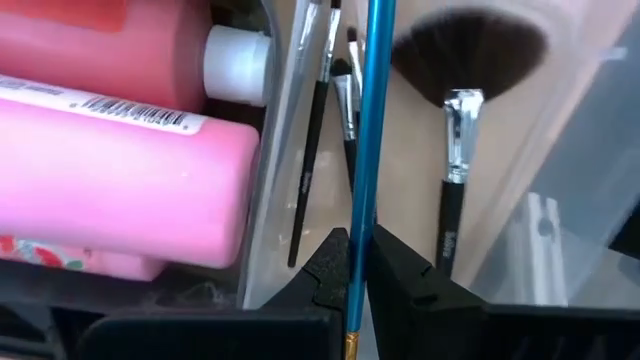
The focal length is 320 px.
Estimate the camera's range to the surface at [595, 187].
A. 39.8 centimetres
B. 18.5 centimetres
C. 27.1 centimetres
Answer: B
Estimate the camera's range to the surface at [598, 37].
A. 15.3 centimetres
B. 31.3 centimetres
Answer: A
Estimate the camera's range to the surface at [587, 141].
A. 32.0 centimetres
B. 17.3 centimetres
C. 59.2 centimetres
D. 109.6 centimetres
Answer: B
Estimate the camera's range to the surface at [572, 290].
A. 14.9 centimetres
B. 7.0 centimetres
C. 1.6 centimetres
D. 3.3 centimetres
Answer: A
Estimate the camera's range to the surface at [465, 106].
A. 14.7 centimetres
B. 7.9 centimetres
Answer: A
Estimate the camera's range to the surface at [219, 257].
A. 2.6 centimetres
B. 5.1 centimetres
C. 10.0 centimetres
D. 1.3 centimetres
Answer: C
